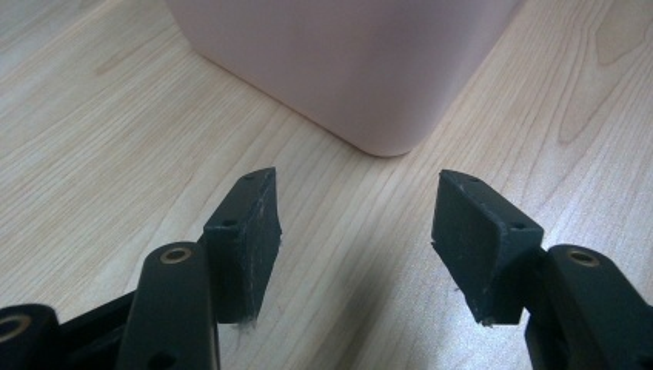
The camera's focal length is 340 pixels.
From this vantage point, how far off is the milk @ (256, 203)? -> not in frame
